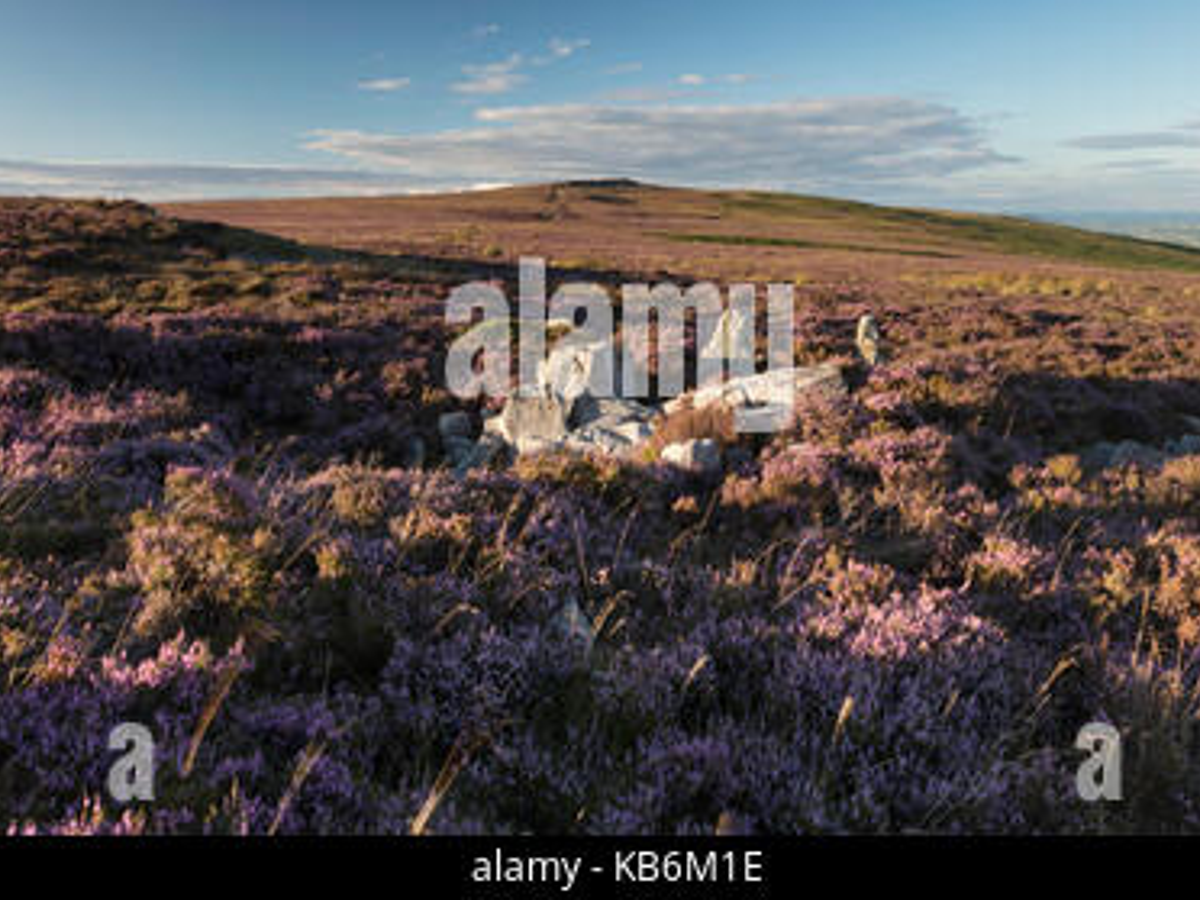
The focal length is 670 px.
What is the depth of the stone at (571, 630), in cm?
417.4
